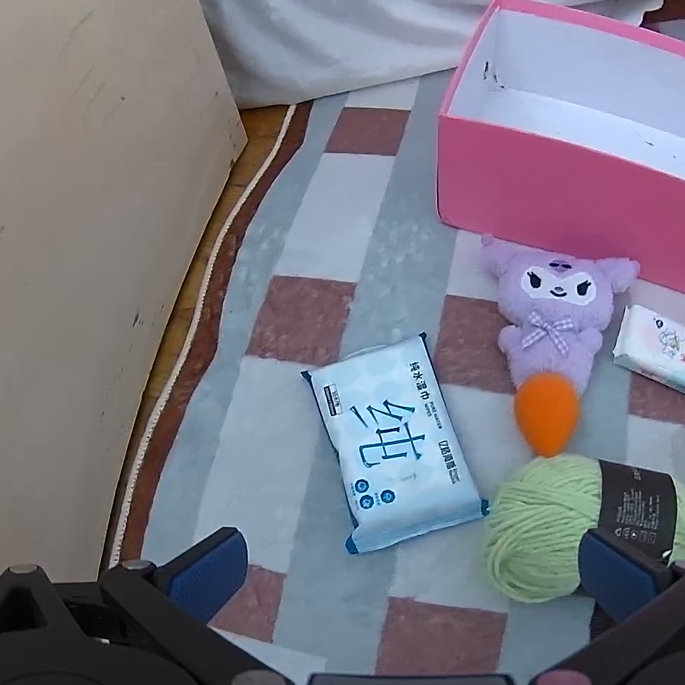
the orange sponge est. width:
0.040m.
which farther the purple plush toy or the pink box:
The pink box.
